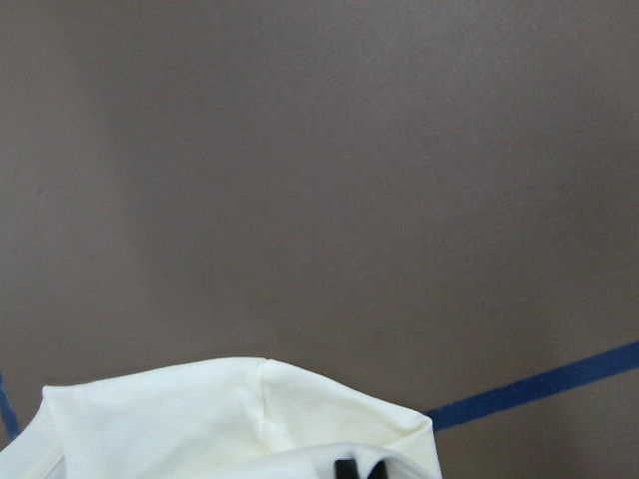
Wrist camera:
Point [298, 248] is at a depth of 225 millimeters.
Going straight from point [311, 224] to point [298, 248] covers 14 millimeters.
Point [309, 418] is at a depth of 219 millimeters.
